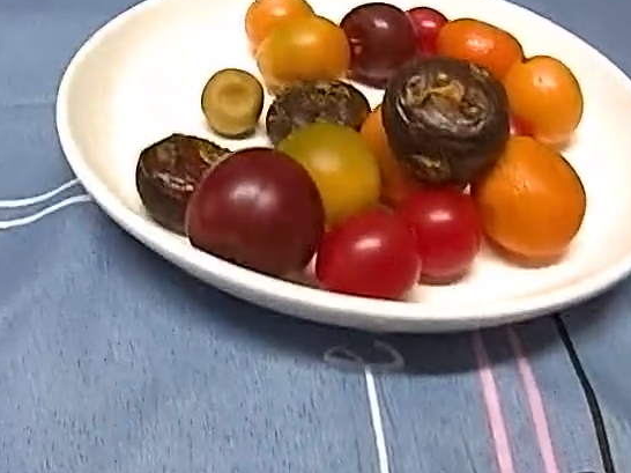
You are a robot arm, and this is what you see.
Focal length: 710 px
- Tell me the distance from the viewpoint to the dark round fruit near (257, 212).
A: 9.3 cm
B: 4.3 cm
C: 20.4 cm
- C
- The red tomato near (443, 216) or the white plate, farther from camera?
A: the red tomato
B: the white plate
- B
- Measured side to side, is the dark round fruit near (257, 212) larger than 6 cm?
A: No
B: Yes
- A
